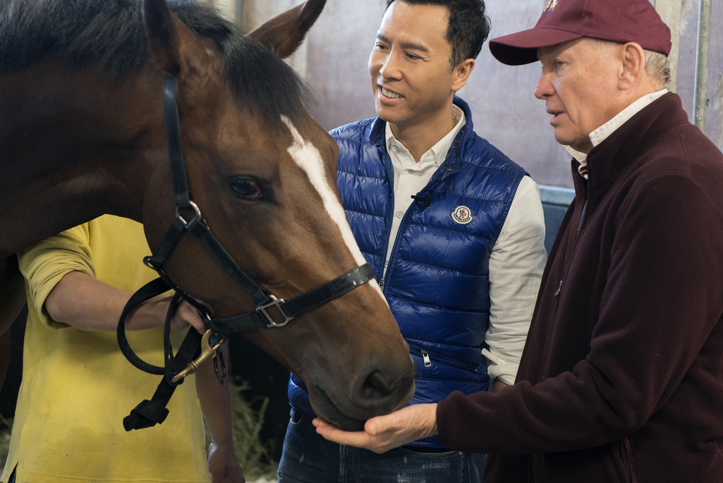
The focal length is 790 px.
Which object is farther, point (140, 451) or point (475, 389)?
point (475, 389)

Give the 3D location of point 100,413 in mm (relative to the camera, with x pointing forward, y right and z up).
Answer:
(1253, -414, -272)

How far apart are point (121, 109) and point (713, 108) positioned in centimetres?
184

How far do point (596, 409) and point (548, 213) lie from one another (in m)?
1.80

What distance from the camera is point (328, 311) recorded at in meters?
1.10

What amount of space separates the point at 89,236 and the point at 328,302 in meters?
0.52

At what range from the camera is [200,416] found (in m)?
1.40

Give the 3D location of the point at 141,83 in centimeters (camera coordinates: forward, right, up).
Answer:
(115, -32, 23)

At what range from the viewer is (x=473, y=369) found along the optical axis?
1488 mm

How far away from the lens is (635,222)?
1022mm

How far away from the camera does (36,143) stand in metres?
1.21

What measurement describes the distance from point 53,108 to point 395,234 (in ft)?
2.08

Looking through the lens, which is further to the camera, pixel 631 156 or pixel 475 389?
pixel 475 389

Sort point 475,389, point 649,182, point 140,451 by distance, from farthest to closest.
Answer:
point 475,389 > point 140,451 > point 649,182

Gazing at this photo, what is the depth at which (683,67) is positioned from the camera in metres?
2.42

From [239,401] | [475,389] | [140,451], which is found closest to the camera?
[140,451]

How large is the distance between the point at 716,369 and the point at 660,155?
29cm

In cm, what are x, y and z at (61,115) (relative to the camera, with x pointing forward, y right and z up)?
(119, -46, 19)

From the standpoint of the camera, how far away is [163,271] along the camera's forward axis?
46.0 inches

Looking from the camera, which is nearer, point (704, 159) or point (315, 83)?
point (704, 159)

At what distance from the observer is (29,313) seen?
4.45 feet

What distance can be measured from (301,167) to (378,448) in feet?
1.34

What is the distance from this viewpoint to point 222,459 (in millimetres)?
1531
